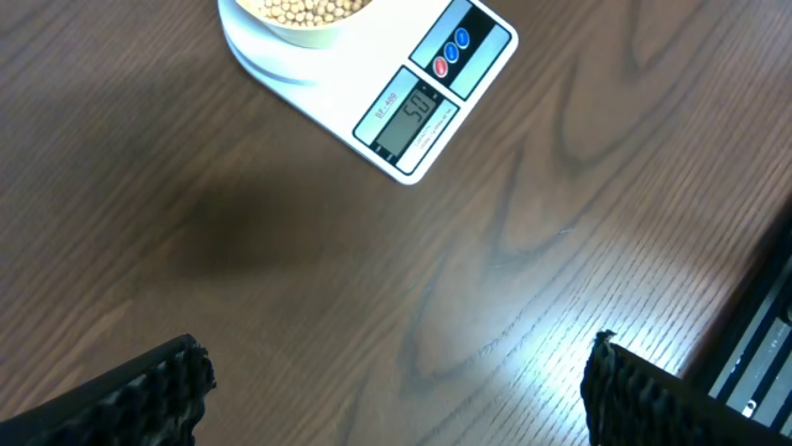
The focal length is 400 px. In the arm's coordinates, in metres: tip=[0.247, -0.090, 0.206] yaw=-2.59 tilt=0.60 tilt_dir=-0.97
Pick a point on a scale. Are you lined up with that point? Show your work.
Scale: pixel (389, 88)
Going straight down, the gripper lands at: (406, 306)
Gap right in the image ≈ -0.014 m
Gap up in the image ≈ 0.164 m
Image right, in the arm's axes = (cos(yaw), sin(yaw)) = (cos(-2.59), sin(-2.59)) = (-0.852, -0.524)
Image up, in the arm's axes = (-sin(yaw), cos(yaw)) = (0.524, -0.852)
Move = gap right × image right + gap up × image up = -0.014 × (-0.852, -0.524) + 0.164 × (0.524, -0.852) = (0.098, -0.132) m
New position = tip + move = (0.247, -0.090) + (0.098, -0.132) = (0.345, -0.222) m
Distance to move = √(0.098² + (-0.132)²) = 0.164 m
Lined up (within 0.02 m)? 0.164 ≥ 0.02, so no
